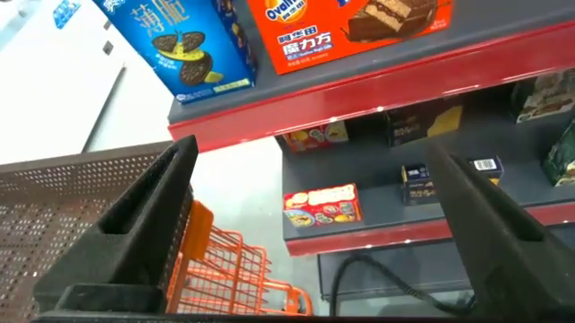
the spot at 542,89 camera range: 59 cm
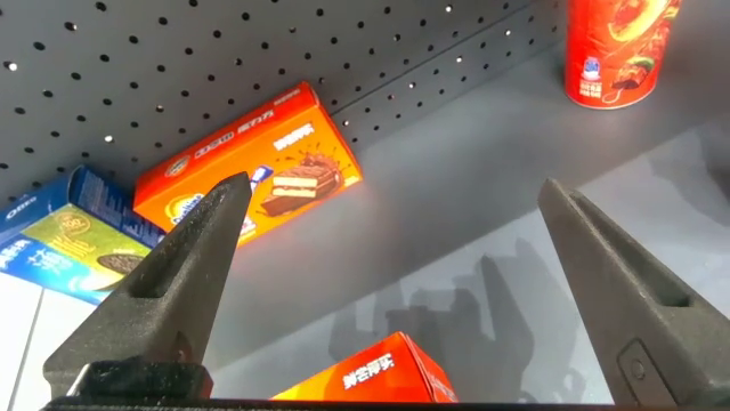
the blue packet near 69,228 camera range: 28 cm
